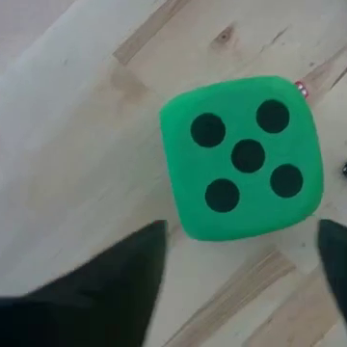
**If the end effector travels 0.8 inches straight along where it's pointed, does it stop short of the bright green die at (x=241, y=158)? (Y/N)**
Y

